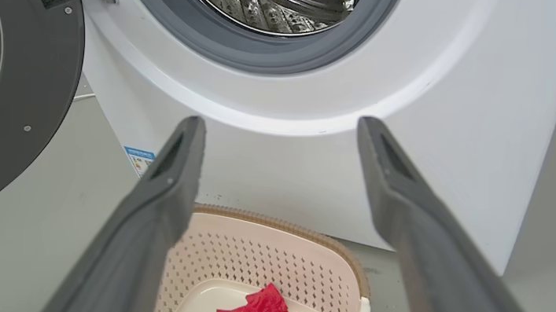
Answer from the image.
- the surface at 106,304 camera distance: 65 millimetres
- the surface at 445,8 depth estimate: 338 millimetres
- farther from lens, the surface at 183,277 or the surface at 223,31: the surface at 183,277
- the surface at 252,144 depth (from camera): 540 millimetres
